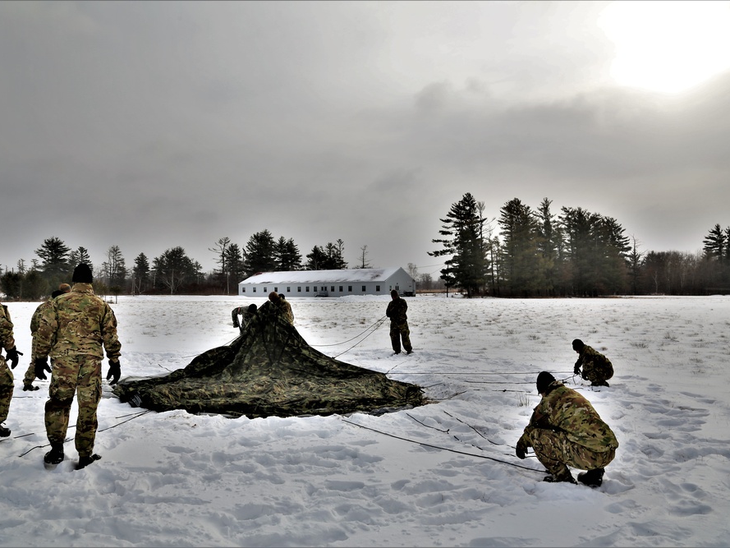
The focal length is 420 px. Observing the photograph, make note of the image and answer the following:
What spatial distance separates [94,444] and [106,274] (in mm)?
79218

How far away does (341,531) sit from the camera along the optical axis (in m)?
3.43

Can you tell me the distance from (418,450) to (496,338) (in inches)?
435

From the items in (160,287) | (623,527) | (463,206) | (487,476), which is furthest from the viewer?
(160,287)

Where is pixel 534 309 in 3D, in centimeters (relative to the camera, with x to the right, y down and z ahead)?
(1169, 246, 2895)

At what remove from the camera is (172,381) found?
7.55m

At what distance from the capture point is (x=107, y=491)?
400cm

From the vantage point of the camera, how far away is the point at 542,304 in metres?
34.3

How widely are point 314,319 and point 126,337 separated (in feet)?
34.2

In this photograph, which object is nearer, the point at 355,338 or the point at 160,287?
the point at 355,338

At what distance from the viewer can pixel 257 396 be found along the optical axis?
7.08 metres

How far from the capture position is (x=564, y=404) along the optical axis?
4.19m

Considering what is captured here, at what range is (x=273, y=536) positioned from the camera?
132 inches

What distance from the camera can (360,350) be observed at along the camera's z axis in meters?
13.2

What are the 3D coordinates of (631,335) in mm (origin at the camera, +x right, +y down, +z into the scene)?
(9717, 2252, 15235)

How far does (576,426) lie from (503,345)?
9974mm

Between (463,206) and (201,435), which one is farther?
(463,206)

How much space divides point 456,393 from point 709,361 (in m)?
7.18

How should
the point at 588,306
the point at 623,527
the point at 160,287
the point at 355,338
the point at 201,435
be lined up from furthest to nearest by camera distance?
the point at 160,287
the point at 588,306
the point at 355,338
the point at 201,435
the point at 623,527

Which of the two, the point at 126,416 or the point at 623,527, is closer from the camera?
the point at 623,527

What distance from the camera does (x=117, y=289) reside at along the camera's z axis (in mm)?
41323

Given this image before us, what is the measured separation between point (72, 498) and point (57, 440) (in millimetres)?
887

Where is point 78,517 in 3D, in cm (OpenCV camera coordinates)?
(-242, 205, 355)
